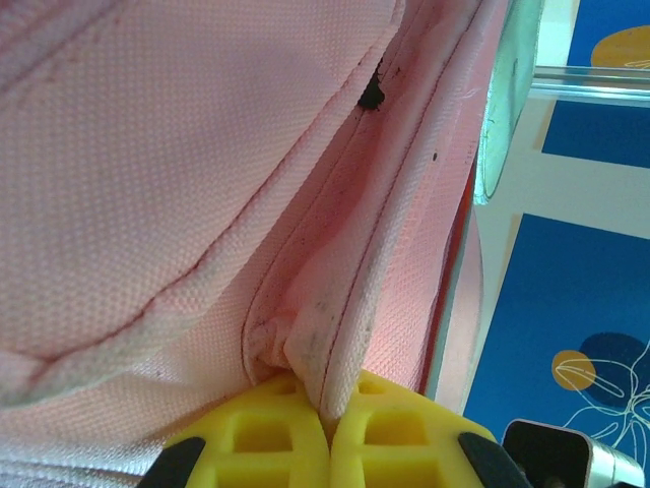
Which of these is closer to the viewer: the spot at column 194, row 182 or the spot at column 504, row 122?
the spot at column 194, row 182
Please identify which of the spot at column 632, row 447 and the spot at column 44, row 135 is nearest the camera.
the spot at column 44, row 135
Give me the depth of the spot at column 209, row 265. Measure in cm.
6.2 cm
Determine whether the spot at column 578, row 351 is positioned at a distance of less than 130 cm from the camera. (Y/N)
Y
How far apart are the spot at column 92, row 148 and the spot at column 209, row 265 in real space, point to point in cm?
2.2 cm
